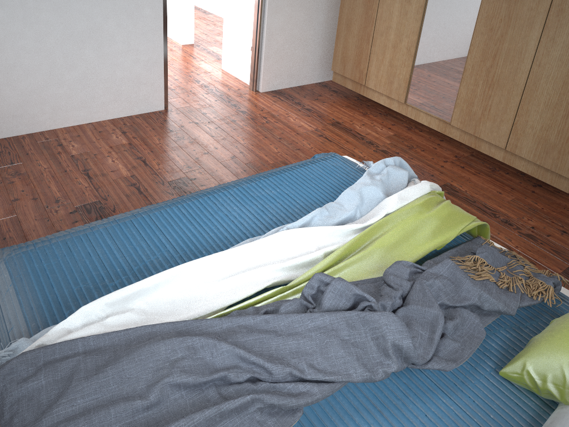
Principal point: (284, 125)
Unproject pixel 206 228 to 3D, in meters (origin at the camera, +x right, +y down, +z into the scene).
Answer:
(-0.33, 0.44, 2.07)

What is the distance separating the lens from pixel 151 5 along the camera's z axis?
350cm

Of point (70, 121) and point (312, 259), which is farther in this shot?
point (70, 121)

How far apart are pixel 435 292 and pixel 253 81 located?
3.03 metres

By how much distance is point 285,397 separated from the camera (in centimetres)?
124

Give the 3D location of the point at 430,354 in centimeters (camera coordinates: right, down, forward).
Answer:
(43, 68, 144)

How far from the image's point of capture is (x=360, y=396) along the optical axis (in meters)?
1.42

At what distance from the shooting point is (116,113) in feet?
12.0

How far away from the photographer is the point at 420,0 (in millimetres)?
3576

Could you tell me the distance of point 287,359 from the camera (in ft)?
4.46

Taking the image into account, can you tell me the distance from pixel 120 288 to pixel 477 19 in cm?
275

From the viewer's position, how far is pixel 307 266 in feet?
6.13

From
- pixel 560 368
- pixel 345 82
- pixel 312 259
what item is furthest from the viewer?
pixel 345 82

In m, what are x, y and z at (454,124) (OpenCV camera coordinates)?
(1.24, -0.01, 3.53)

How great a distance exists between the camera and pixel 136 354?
1311 millimetres

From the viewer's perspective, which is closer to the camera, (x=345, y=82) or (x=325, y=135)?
(x=325, y=135)

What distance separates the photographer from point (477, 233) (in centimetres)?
230

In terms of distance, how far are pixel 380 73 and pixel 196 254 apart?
8.43 feet

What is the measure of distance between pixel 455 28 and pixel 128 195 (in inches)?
96.0

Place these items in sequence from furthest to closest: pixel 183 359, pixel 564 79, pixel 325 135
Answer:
1. pixel 325 135
2. pixel 564 79
3. pixel 183 359

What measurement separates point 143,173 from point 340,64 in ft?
6.98

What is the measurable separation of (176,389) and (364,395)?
0.56 m

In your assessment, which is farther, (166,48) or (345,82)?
(345,82)
